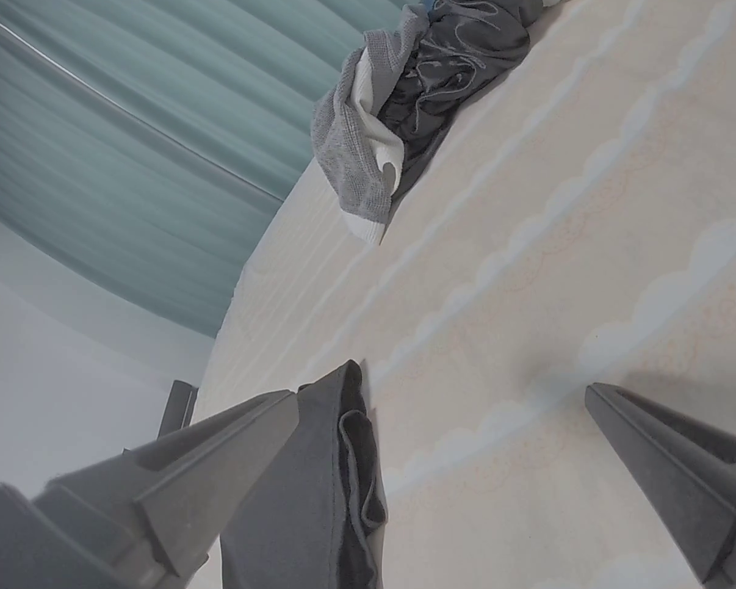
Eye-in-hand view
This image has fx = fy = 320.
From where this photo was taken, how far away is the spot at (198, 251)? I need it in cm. 209.1cm
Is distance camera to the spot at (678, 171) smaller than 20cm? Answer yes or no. yes
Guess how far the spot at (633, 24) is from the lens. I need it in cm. 11.1cm
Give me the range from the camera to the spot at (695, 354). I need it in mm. 70mm
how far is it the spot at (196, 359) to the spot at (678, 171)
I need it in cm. 305.2cm
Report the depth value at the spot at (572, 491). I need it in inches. 3.7in
